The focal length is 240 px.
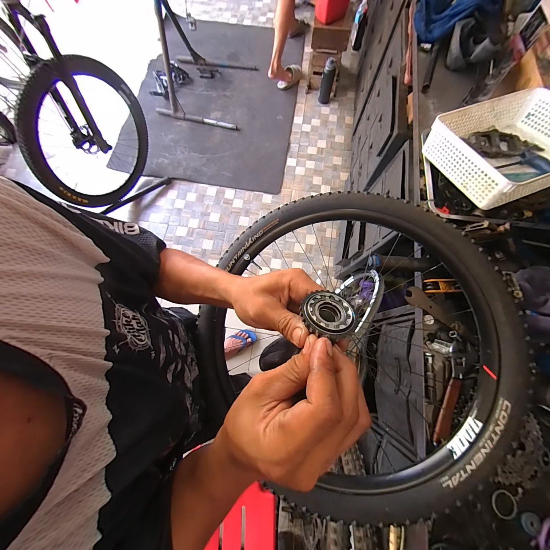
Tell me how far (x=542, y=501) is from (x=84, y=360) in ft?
2.833

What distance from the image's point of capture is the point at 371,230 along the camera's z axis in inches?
41.64

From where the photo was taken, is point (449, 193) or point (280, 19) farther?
point (280, 19)

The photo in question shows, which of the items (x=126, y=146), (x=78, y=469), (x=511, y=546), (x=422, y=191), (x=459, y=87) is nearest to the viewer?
(x=78, y=469)

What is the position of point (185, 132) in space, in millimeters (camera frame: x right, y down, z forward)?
(-670, -1069, 1779)

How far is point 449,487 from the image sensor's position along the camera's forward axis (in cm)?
42.7

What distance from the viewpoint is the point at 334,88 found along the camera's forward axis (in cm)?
180.6

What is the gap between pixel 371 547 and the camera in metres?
0.615

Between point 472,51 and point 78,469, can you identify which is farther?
point 472,51

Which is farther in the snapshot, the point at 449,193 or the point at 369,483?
the point at 449,193

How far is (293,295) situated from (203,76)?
7.705 feet

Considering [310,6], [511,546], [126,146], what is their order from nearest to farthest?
[511,546], [126,146], [310,6]

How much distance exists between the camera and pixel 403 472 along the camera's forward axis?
0.471 metres

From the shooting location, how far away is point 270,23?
2029 millimetres

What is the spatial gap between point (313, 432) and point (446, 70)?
1.164m

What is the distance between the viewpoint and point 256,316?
23.3cm

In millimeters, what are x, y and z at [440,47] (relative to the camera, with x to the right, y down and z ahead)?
(561, -772, 804)

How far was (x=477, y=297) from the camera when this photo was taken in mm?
503

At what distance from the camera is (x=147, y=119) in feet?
5.844

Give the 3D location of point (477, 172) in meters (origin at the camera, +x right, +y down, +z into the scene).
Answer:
(0.429, -0.217, 0.501)

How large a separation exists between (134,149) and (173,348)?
164.2cm

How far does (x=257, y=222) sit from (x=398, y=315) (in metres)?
0.514

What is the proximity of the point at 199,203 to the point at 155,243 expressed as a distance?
1337 millimetres
